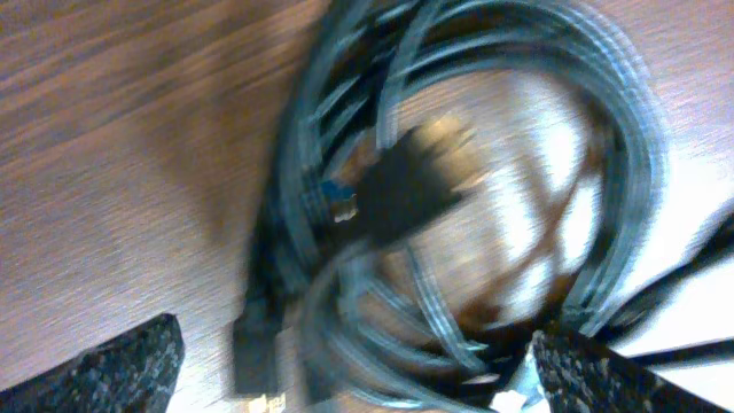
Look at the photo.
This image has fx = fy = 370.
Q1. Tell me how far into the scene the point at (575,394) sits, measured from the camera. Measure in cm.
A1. 8.2 cm

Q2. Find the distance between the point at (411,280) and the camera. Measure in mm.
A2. 138 mm

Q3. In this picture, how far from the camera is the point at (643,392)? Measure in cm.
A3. 6.3 cm

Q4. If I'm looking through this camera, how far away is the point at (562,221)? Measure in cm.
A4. 14.5 cm

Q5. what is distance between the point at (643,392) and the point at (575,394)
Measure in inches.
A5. 0.8 in

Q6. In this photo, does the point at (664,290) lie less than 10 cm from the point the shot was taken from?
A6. no

